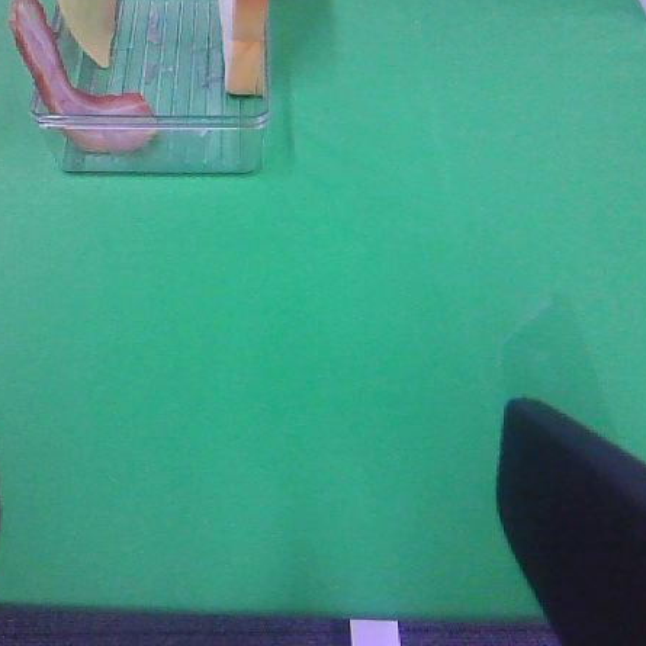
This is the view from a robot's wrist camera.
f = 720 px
Operator question: is the red-brown toy bacon strip to the gripper's left in this view?
1) No 2) Yes
2
Could you estimate how far the red-brown toy bacon strip is from the camera?
1) 0.401 m 2) 0.668 m 3) 0.241 m 4) 0.145 m
1
